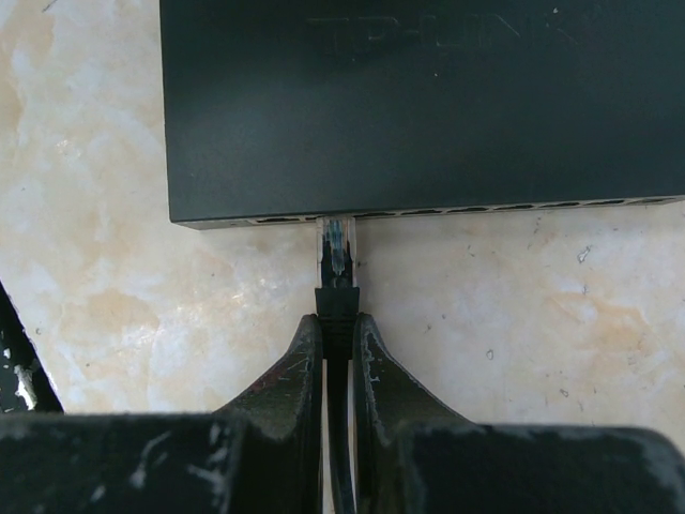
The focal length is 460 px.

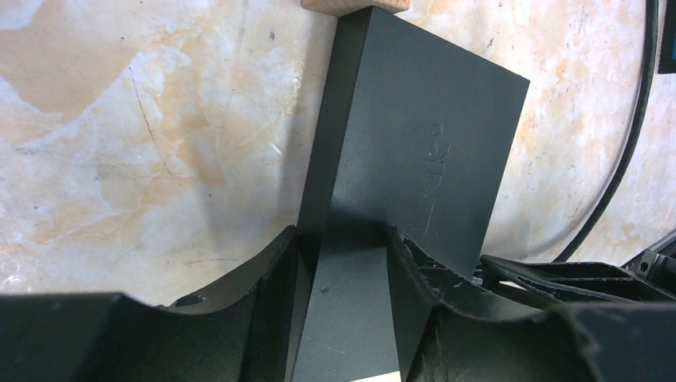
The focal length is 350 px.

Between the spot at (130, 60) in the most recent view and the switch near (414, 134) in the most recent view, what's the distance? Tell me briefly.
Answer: They're about 10.6 cm apart.
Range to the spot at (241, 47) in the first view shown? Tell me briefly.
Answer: Close to 12.8 cm.
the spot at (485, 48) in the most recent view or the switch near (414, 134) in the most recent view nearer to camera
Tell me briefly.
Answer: The switch near (414, 134) in the most recent view is closest.
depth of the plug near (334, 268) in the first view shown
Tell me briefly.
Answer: I'd say 13.8 cm.
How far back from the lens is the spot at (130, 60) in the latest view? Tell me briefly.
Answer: It's about 11.1 cm away.
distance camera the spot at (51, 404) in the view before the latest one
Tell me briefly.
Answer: It's roughly 15.2 cm from the lens.
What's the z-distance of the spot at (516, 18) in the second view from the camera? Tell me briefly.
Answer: 19.1 cm or so.
